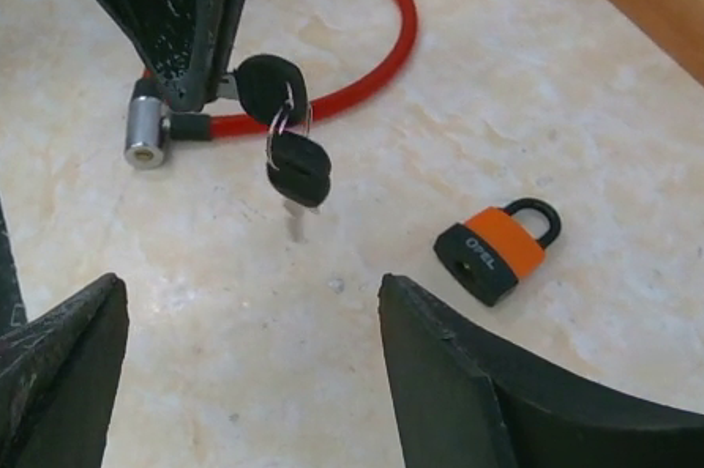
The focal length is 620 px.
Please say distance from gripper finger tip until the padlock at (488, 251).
21.1 cm

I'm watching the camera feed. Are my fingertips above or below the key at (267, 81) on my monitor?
below

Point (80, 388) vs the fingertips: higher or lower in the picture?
lower

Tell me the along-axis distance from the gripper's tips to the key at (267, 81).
6.3 cm

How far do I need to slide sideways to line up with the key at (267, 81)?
right 0.2 cm

